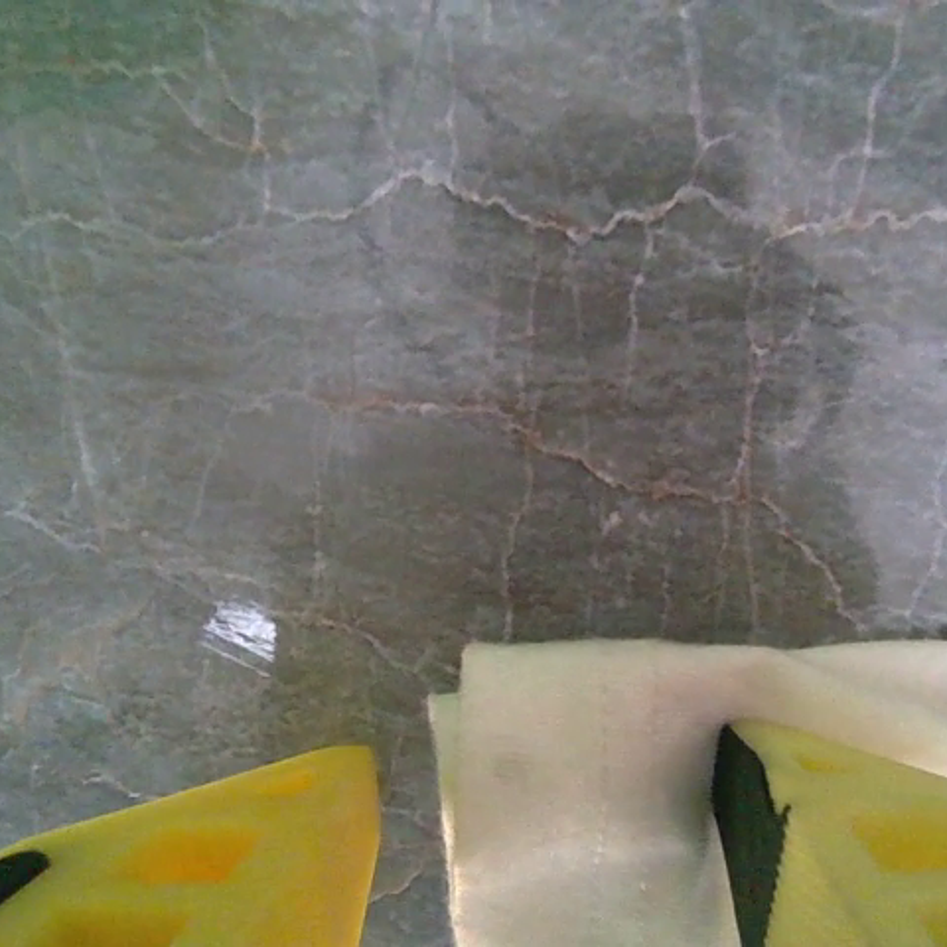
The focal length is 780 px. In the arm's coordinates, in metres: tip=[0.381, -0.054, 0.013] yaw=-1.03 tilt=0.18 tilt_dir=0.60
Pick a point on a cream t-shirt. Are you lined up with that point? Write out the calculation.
Cream t-shirt: at (944, 681)
Going straight down, the gripper lands at: (548, 762)
Error right in the image ≈ 0.045 m
Error up in the image ≈ 0.011 m
Image right, in the arm's axes = (cos(yaw), sin(yaw)) = (cos(-1.03), sin(-1.03)) = (0.515, -0.857)
Image up, in the arm's axes = (-sin(yaw), cos(yaw)) = (0.857, 0.515)
Move = error right · image right + error up · image up = 0.045 · (0.515, -0.857) + 0.011 · (0.857, 0.515) = (0.033, -0.033) m
Goal = tip + move = (0.381, -0.054) + (0.033, -0.033) = (0.414, -0.087) m
Distance to move = √(0.033² + (-0.033)²) = 0.047 m
Lined up (within 0.02 m)? 0.047 ≥ 0.02, so no
